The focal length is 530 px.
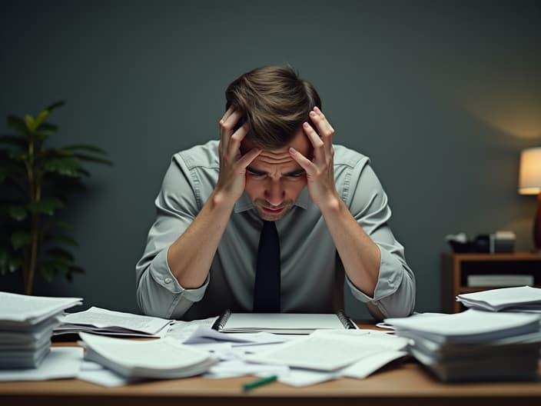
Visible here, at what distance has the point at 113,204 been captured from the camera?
126 inches

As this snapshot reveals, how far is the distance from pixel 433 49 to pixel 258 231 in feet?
7.67

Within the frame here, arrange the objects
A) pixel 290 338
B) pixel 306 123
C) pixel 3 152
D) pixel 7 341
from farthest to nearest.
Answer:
pixel 3 152
pixel 306 123
pixel 290 338
pixel 7 341

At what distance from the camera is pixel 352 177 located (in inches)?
60.1

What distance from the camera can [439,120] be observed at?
3.28 m

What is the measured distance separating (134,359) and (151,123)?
2641 millimetres

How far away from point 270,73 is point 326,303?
672mm

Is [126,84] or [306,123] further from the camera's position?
[126,84]

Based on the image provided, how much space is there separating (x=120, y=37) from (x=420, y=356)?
2.97 meters

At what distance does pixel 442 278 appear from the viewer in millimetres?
3230

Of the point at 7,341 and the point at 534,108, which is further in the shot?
the point at 534,108

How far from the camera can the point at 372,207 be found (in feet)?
4.85

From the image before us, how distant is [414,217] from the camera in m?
3.26

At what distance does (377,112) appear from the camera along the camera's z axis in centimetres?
327

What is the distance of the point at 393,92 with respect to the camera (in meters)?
3.27

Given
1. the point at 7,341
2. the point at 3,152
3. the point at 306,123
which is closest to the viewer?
the point at 7,341

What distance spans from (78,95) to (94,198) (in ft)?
2.09

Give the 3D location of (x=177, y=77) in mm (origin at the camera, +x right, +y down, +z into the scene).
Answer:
(-570, -773, 3236)

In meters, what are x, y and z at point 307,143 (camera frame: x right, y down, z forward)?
(0.09, -0.15, 1.33)

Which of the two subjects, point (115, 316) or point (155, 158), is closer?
point (115, 316)

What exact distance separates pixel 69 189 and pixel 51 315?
2311 mm

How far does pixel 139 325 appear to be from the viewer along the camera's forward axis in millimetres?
1055

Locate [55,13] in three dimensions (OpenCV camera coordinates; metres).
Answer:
(-1.31, -1.16, 3.21)
